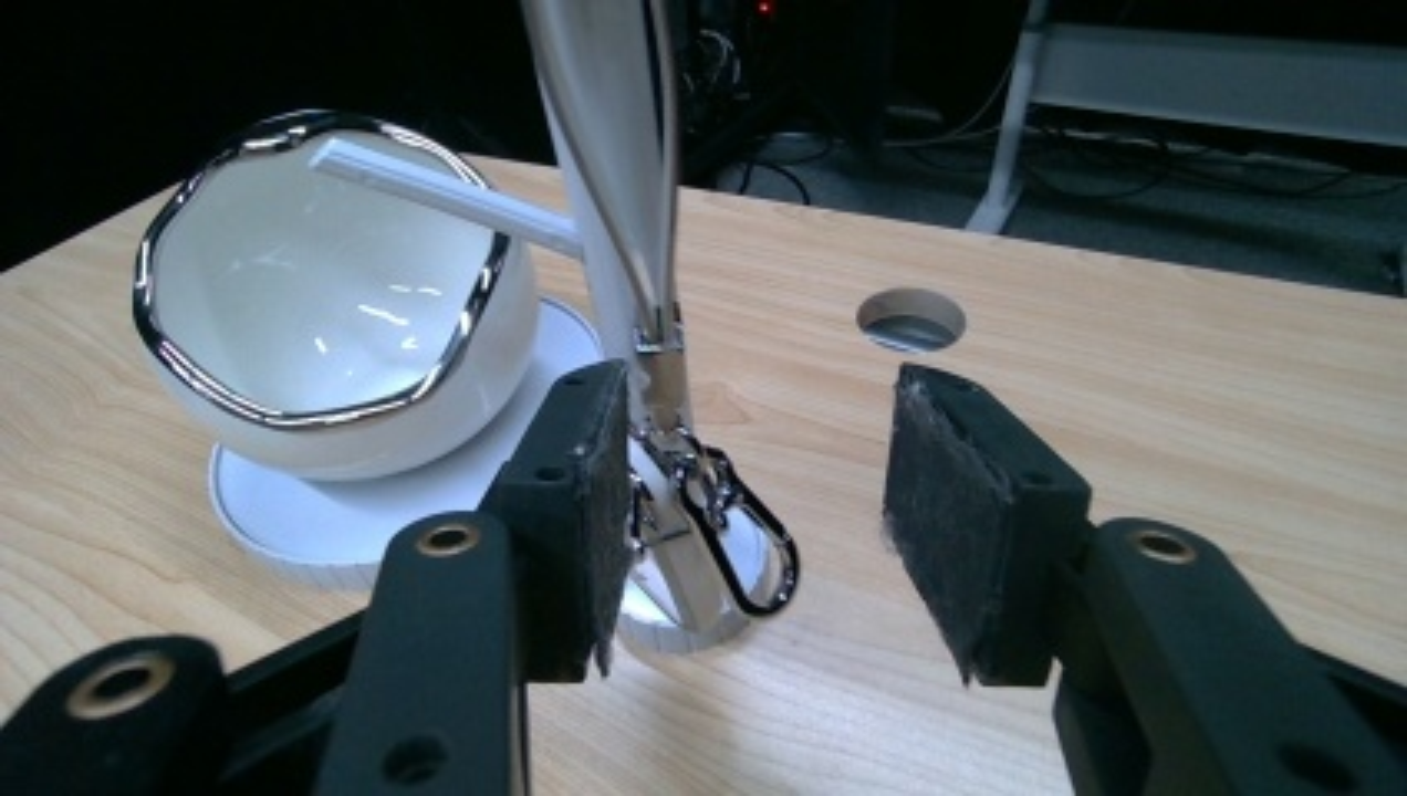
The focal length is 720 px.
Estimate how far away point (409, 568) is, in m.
0.066
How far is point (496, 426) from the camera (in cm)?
29.6
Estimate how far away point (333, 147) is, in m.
0.133
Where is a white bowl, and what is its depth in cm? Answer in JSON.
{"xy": [333, 306], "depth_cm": 29.8}
